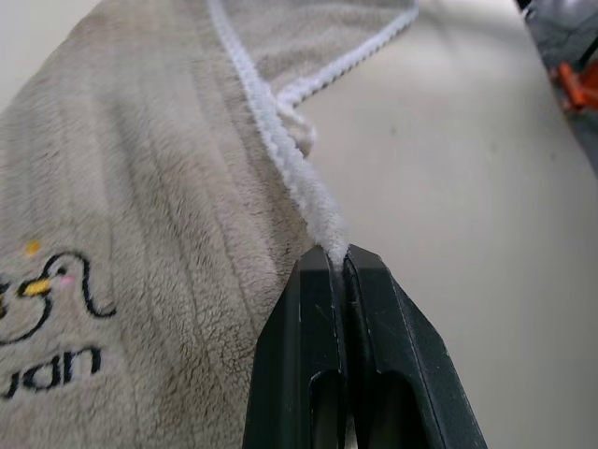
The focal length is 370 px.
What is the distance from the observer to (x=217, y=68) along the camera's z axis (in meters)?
0.153

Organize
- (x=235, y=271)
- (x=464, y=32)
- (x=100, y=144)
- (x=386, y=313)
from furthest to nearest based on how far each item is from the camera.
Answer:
(x=464, y=32), (x=100, y=144), (x=235, y=271), (x=386, y=313)

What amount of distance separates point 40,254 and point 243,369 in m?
0.073

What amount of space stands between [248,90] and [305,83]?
0.246 ft

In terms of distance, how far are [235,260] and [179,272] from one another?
1.6 centimetres

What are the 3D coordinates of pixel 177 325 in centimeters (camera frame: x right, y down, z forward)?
(-3.1, 2.5, 9.4)

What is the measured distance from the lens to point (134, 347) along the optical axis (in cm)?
9.3

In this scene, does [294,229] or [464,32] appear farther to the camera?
[464,32]

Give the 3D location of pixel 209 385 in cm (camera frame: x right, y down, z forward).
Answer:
(-2.1, 3.7, 8.6)

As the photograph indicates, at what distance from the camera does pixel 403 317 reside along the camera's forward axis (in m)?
0.066

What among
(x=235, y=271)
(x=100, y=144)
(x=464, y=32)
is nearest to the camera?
(x=235, y=271)

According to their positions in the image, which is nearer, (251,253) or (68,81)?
(251,253)

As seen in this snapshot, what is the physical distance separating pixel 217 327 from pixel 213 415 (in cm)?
2.0

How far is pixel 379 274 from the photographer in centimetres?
7.5

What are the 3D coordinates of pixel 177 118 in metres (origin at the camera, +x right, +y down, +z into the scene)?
(-0.044, -0.039, 0.132)

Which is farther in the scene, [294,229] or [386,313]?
[294,229]

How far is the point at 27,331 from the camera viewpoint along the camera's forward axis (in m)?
0.099

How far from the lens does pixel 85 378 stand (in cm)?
8.9

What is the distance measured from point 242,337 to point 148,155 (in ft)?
0.234

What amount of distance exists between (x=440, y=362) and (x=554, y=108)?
0.265 meters

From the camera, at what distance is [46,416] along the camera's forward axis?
3.35 inches

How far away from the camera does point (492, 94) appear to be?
249 mm

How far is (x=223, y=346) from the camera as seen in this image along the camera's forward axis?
8.9 centimetres
